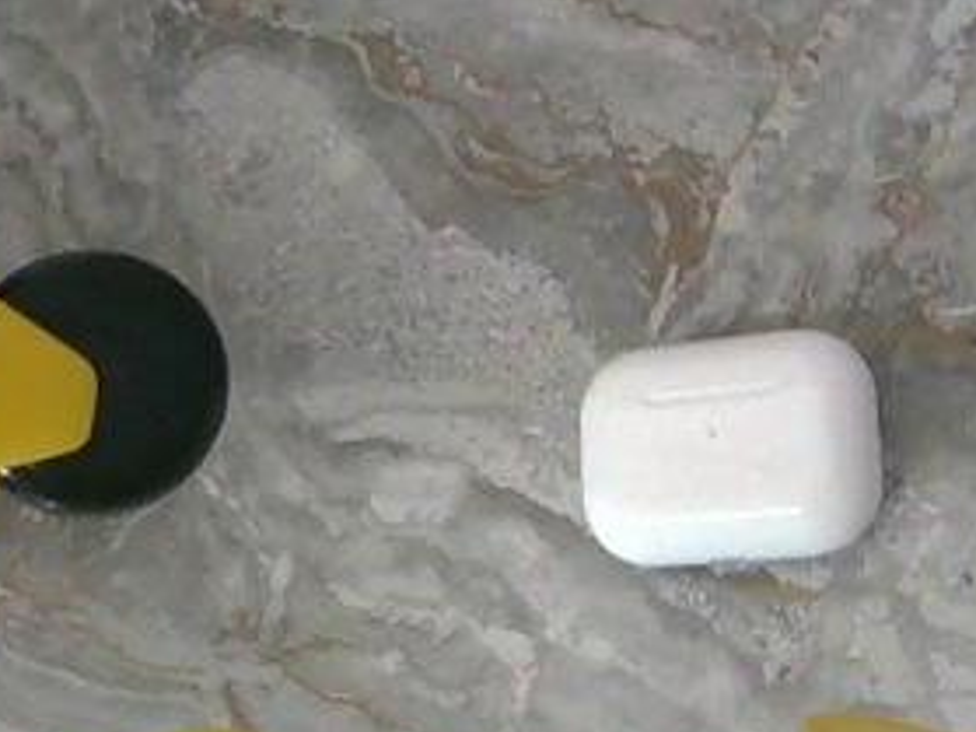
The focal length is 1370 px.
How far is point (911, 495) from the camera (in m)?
0.27
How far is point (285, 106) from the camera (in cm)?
37.2
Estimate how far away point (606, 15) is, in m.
0.34
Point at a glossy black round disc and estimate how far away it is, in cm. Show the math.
Location: (120, 380)
Edges: (108, 253), (113, 512)
Size in the image = sqrt((113 - 108)**2 + (512 - 253)**2) = 259 px
Physical size ~ 4.7 cm
Depth = focal length * physical size / size in the image = 1370 * 4.7 / 259 = 24.9 cm
